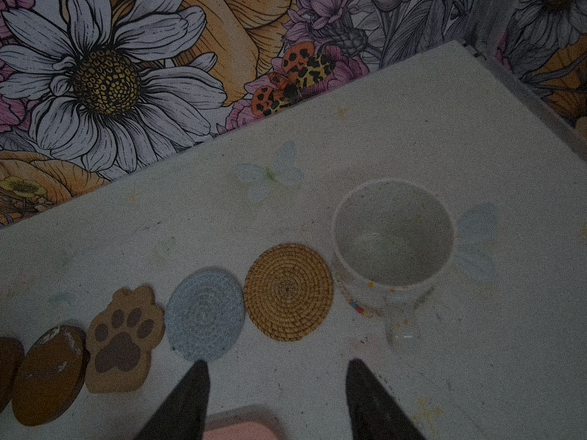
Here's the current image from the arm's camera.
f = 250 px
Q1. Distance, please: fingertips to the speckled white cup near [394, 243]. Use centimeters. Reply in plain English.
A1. Distance from the fingertips to the speckled white cup near [394, 243]: 22 cm.

